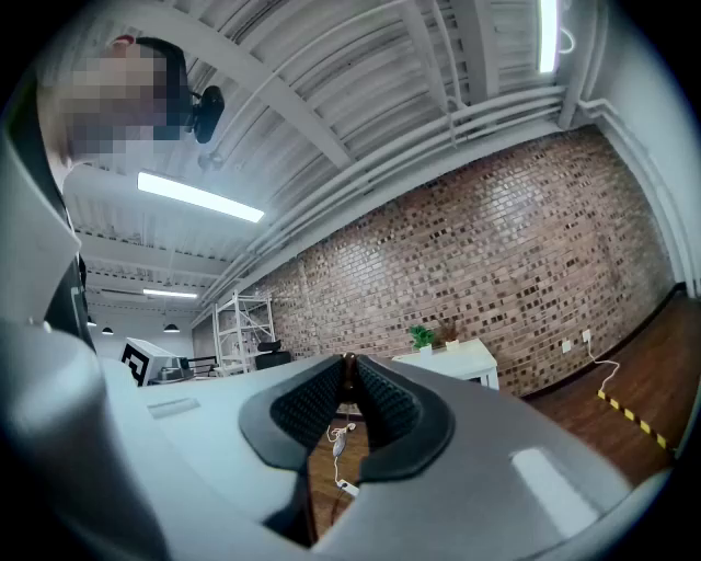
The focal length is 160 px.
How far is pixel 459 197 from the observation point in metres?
1.366

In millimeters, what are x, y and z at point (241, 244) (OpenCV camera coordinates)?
(-2083, -605, 2757)

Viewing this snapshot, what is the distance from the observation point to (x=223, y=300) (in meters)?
3.957

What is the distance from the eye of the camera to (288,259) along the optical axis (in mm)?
2553

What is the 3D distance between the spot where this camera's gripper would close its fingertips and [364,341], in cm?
173.9

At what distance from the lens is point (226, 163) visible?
4.327ft

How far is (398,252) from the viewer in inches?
64.88

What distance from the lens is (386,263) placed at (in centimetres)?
170.2

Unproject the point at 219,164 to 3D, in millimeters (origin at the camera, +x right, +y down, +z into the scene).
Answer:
(-1435, -1217, 1299)

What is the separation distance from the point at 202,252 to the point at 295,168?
259.1 cm

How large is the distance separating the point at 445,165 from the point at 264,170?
2009 mm

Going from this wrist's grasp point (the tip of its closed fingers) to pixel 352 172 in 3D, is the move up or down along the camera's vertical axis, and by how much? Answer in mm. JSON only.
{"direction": "up", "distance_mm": 1073}

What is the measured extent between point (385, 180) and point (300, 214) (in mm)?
1137

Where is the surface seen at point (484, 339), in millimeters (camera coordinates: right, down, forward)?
(1129, 530, 1135)

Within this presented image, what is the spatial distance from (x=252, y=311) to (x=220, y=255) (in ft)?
4.432

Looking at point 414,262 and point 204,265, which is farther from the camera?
point 204,265

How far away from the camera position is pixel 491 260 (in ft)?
3.872

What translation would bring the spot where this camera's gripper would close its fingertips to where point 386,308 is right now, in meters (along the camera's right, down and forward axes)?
(0.355, 0.268, 1.537)

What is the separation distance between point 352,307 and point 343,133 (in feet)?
6.229

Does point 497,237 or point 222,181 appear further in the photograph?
point 222,181

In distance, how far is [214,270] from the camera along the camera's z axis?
2.980m

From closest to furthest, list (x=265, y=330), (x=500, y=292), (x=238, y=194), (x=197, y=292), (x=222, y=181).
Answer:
(x=500, y=292), (x=222, y=181), (x=238, y=194), (x=265, y=330), (x=197, y=292)

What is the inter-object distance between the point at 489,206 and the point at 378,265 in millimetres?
1249

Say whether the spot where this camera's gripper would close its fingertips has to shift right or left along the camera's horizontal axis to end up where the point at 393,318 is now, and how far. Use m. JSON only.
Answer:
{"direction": "right", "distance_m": 0.423}

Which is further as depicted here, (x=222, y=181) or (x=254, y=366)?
(x=254, y=366)

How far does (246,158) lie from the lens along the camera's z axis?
1.356 m

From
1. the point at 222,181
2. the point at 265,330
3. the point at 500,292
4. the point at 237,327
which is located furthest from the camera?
the point at 265,330
